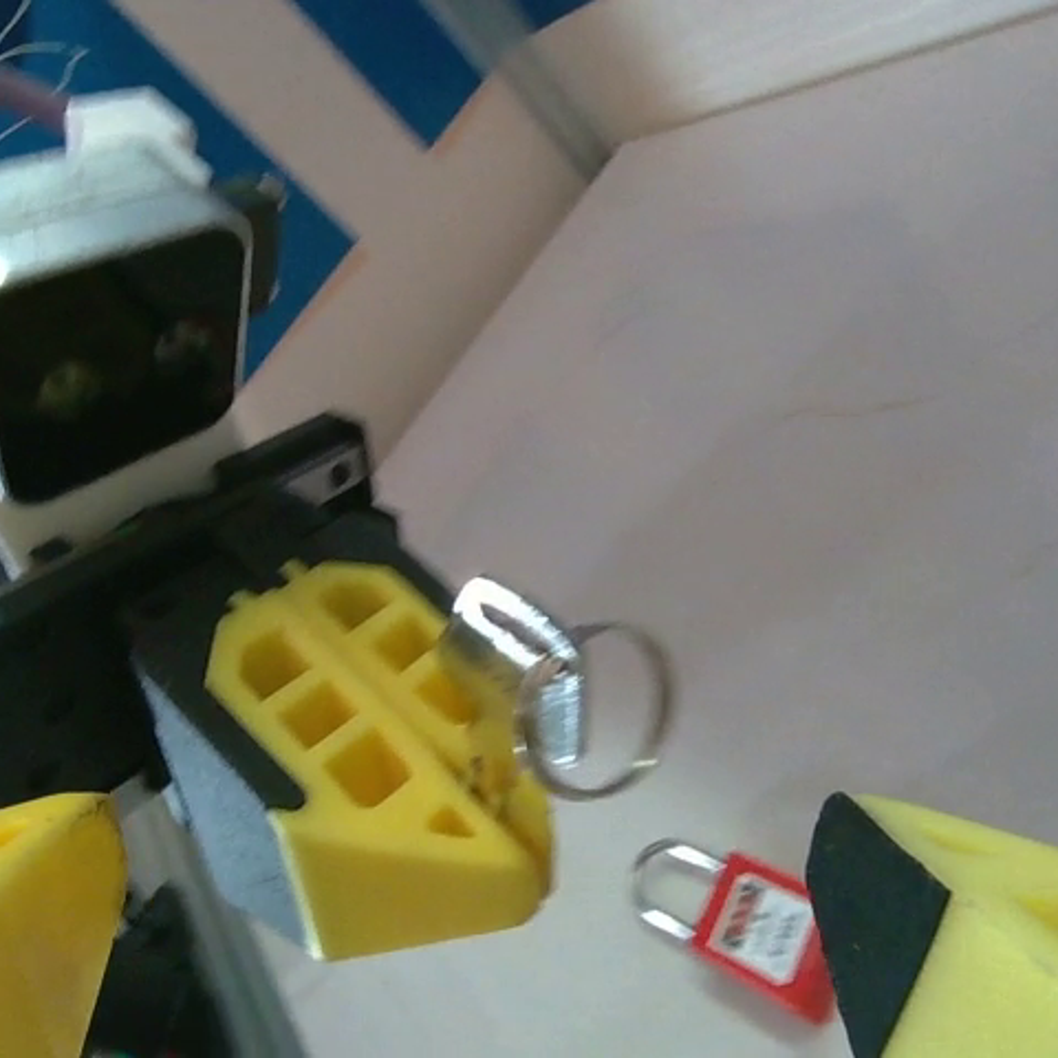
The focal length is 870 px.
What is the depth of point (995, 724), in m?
0.293
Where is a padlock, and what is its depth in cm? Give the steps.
Location: (754, 931)
Edges: (716, 965), (773, 868)
Apparent size = √((773 − 716)² + (965 − 868)²) = 113 px
Real size ≈ 3.8 cm
Distance from the camera = focal length × real size ÷ apparent size = 870 × 3.8 ÷ 113 = 29.3 cm
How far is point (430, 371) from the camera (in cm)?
84.1
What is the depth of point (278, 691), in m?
0.133
